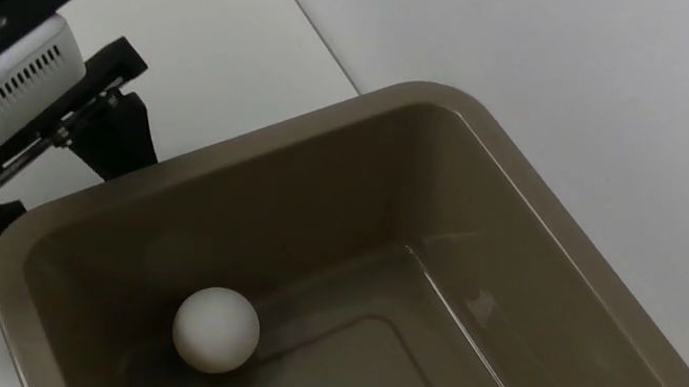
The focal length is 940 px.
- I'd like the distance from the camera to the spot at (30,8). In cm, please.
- 34.7 centimeters
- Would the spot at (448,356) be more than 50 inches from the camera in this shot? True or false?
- False
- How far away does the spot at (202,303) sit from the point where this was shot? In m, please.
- 0.442 meters
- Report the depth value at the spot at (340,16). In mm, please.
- 566 millimeters
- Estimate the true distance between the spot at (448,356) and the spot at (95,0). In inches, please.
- 12.6 inches
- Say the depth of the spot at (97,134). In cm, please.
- 41.5 centimeters
